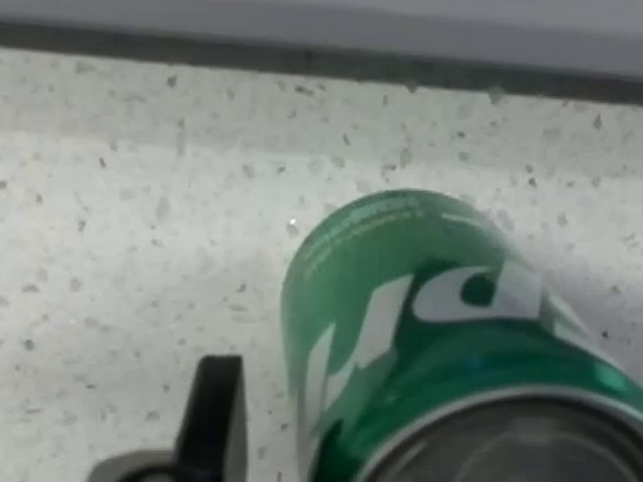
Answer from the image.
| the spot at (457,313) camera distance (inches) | 5.7 |
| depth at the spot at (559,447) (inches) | 5.1 |
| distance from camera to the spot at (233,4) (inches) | 7.3 |
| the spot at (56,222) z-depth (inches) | 8.4 |
